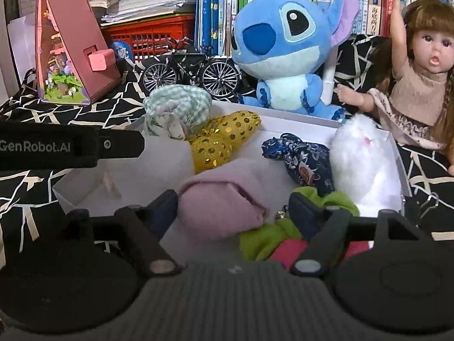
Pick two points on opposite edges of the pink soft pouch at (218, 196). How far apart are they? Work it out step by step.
True span ≈ 4.1 cm
Endpoints: (209, 170), (231, 235)
Span in the image = √((231 − 209)² + (235 − 170)²) = 69 px
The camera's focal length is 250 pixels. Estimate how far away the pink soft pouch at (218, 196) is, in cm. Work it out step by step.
Depth = focal length × true span / span in the image = 250 × 4.1 / 69 = 14.9 cm
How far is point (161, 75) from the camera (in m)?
0.438
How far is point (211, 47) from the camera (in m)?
0.451
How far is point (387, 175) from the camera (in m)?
0.201
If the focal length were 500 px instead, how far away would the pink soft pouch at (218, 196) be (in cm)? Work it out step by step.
Depth = focal length × true span / span in the image = 500 × 4.1 / 69 = 29.7 cm
